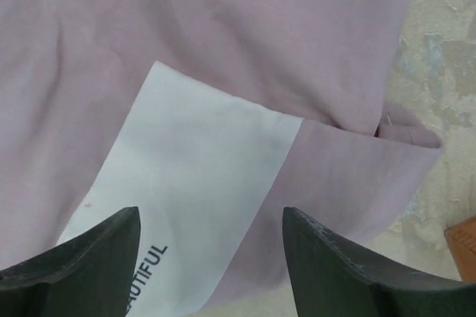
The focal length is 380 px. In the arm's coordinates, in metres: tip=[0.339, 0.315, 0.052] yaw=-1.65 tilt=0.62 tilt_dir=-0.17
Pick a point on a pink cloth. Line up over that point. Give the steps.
Pink cloth: pixel (16, 9)
Where the gripper would land: (204, 185)
Error right in the picture ~ -0.084 m
Error up in the picture ~ 0.083 m
Picture right, in the arm's axes = (cos(yaw), sin(yaw)) = (cos(-1.65), sin(-1.65)) = (-0.079, -0.997)
Picture up, in the arm's axes = (-sin(yaw), cos(yaw)) = (0.997, -0.079)
Move = error right * picture right + error up * picture up = -0.084 * (-0.079, -0.997) + 0.083 * (0.997, -0.079) = (0.089, 0.077) m
Target = tip + move = (0.339, 0.315) + (0.089, 0.077) = (0.428, 0.392) m
Length of the move = sqrt(0.089**2 + 0.077**2) = 0.118 m
Lined up before the move (within 0.02 m)? 0.118 >= 0.02, so no
